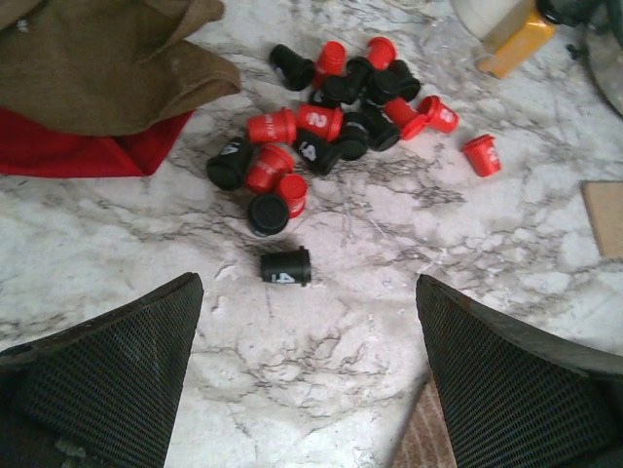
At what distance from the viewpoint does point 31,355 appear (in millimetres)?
72

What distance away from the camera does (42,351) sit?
74 mm

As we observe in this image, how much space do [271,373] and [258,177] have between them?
0.556ft

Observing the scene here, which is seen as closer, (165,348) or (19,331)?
(165,348)

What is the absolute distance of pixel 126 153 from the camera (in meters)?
0.328

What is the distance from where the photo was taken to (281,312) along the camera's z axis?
340 mm

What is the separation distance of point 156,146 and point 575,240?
0.495 m

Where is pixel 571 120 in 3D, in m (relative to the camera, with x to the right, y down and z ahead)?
(0.365, -0.161, 0.528)

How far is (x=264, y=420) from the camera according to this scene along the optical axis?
1.027 feet

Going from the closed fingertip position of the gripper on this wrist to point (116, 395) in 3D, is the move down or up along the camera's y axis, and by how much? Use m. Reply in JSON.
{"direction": "down", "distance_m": 0.019}

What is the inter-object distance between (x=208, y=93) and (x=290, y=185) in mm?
113

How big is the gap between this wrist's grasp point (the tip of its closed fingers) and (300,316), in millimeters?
202

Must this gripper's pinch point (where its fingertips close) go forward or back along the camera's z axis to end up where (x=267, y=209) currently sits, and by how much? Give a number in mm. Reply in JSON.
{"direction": "forward", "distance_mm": 166}

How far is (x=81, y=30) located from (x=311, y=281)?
0.273 m

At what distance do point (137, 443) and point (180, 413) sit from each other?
0.732 feet

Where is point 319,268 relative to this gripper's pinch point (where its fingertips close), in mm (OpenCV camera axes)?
(14, 13, 211)

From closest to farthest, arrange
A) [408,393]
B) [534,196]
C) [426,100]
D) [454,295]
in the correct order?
[454,295] < [408,393] < [426,100] < [534,196]

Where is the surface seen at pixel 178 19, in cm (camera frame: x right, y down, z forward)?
(-11.3, -18.3, 32.1)

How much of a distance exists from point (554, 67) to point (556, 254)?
0.286m

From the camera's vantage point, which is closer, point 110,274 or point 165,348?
point 165,348

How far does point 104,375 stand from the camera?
0.083 meters

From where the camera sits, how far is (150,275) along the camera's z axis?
315 millimetres

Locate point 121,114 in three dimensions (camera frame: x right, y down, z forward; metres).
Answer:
(-0.160, -0.102, 0.318)

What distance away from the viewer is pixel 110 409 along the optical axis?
8.5 centimetres

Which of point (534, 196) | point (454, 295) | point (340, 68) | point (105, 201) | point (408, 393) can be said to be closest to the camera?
point (454, 295)

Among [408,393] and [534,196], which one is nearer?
[408,393]

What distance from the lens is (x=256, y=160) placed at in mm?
347
